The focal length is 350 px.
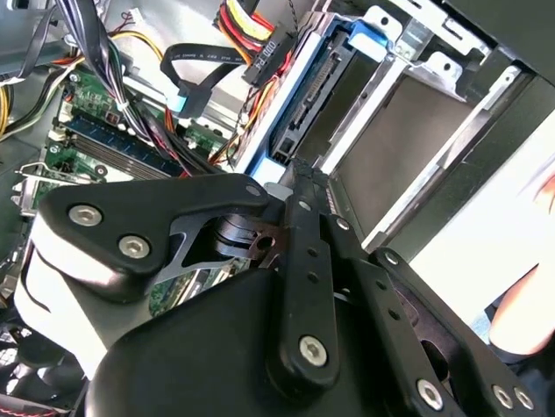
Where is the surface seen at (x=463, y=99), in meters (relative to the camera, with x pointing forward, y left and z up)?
(0.176, -0.095, 0.055)

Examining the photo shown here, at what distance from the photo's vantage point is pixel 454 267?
41.7cm

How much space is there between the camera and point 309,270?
8.4 cm

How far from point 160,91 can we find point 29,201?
16.0 centimetres

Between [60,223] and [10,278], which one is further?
[10,278]

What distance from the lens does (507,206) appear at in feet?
1.238

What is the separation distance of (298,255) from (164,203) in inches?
1.44

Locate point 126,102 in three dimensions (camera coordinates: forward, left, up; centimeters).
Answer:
(23.3, 10.2, 7.2)

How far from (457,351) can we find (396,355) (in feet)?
0.105

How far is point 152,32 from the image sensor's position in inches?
11.21

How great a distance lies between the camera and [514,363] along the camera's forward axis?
1.649 feet

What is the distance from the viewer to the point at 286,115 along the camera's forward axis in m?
0.178

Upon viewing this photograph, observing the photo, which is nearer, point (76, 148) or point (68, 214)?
point (68, 214)

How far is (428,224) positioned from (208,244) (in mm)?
119

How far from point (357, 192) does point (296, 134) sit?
12.0 centimetres

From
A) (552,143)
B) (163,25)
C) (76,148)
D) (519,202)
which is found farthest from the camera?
(519,202)

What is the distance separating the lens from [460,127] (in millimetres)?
160

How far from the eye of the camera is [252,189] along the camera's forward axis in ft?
0.382

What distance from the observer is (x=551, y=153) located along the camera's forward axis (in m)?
0.348

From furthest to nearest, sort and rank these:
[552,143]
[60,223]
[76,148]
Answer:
1. [552,143]
2. [76,148]
3. [60,223]

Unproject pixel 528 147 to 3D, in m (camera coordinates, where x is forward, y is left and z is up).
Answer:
(0.345, -0.250, 0.061)

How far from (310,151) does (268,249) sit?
8.2 cm

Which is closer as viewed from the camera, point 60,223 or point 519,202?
point 60,223
